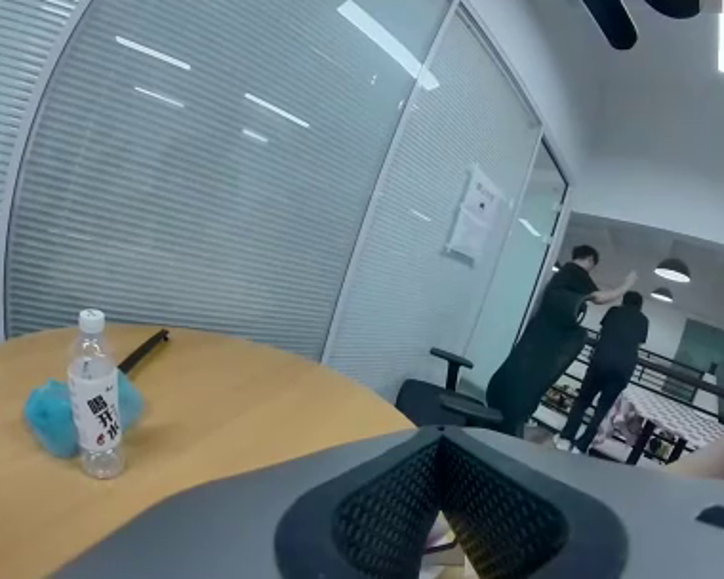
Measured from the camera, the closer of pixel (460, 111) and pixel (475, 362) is pixel (460, 111).
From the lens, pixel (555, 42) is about 1.40 meters away.
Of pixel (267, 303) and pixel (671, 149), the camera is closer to pixel (267, 303).
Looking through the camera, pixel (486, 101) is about 1.28 meters away.
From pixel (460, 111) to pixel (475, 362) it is 1.68 meters.
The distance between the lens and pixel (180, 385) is 0.59 meters.
